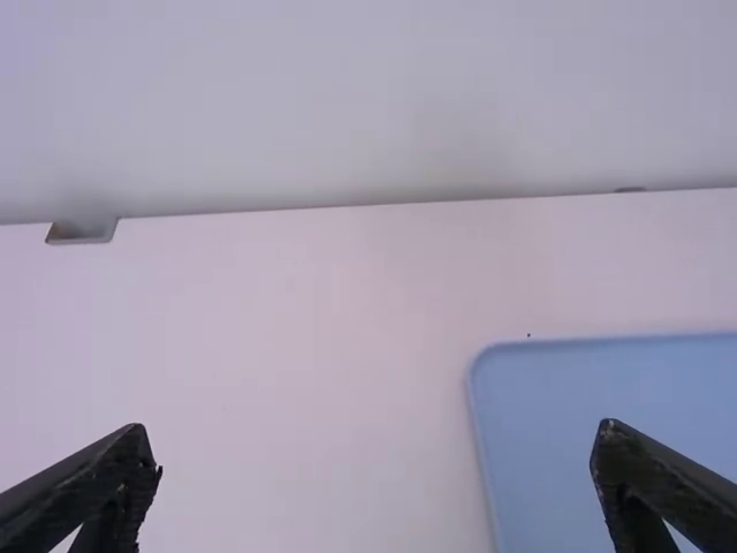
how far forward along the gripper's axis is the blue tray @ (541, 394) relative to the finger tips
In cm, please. 20.1 cm
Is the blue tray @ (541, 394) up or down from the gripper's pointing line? down
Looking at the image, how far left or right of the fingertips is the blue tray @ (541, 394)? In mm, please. right 129 mm
